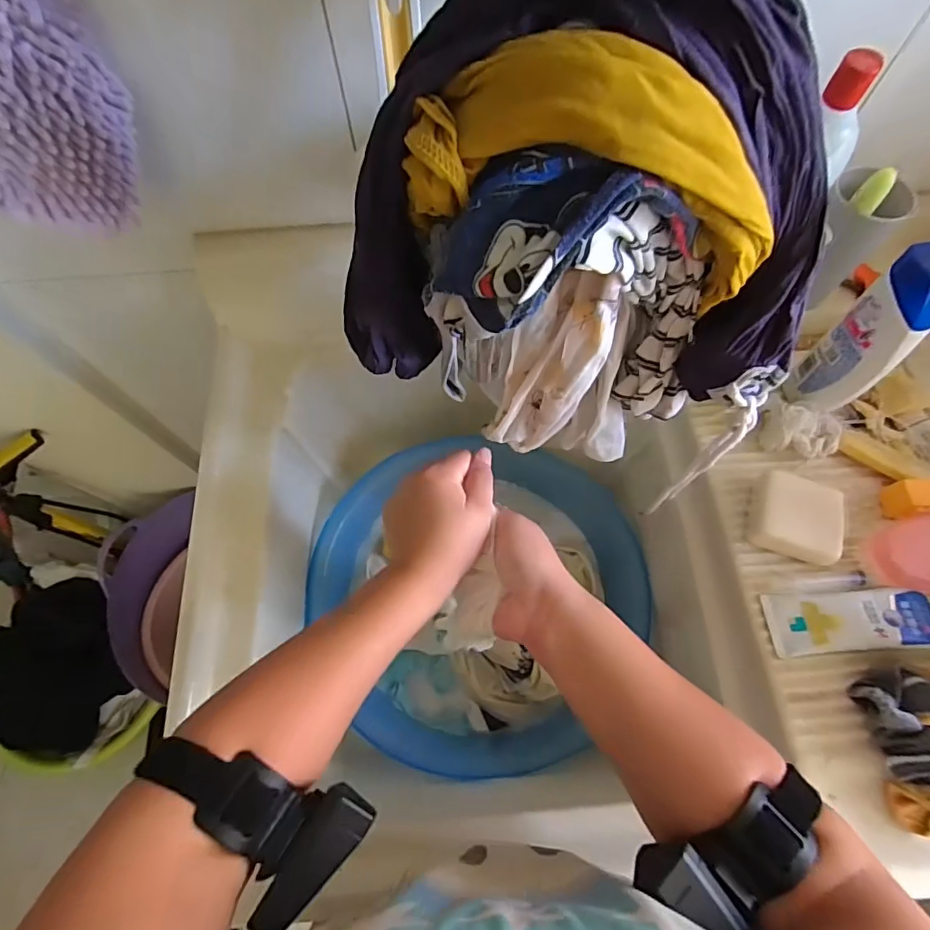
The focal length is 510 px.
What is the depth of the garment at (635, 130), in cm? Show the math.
Opposite edges: (408, 129), (774, 243)
True size ≈ 16.5 cm
Apparent size = √((774 − 408)² + (243 − 129)²) = 383 px
Depth = focal length × true size / apparent size = 510 × 16.5 / 383 = 22.0 cm
